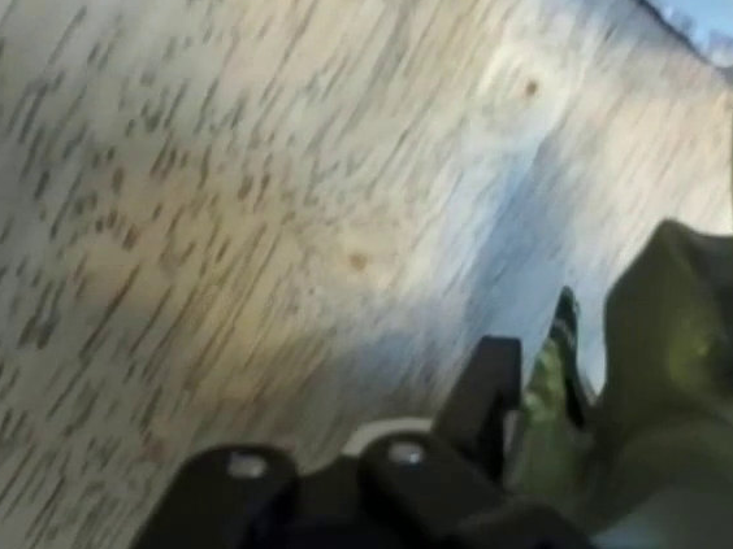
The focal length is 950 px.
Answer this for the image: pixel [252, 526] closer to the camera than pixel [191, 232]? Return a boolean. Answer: True
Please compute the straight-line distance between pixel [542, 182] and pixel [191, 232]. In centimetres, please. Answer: Roughly 7.3 cm
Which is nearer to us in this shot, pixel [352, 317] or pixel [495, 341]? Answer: Pixel [495, 341]
